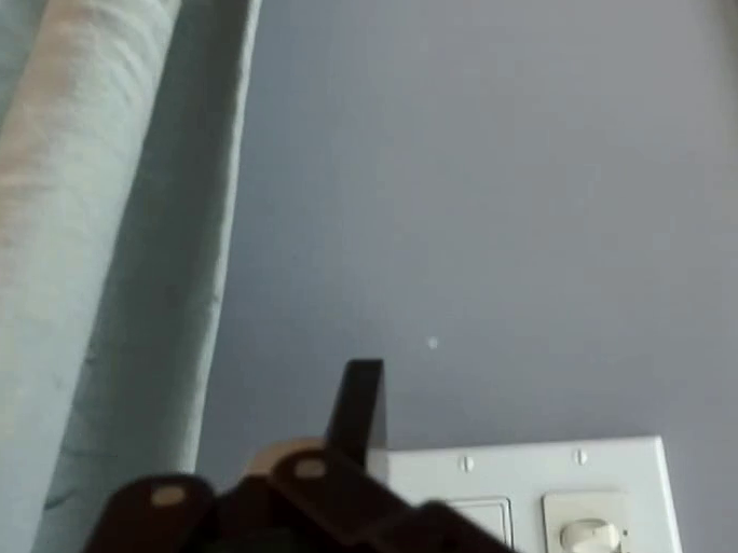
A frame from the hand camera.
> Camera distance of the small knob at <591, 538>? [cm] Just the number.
28.0
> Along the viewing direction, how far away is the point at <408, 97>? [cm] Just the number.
41.4
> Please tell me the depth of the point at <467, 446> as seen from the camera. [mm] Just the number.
319
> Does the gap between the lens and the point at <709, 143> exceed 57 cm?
no
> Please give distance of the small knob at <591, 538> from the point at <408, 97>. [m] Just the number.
0.240
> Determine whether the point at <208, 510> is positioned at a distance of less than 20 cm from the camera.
yes
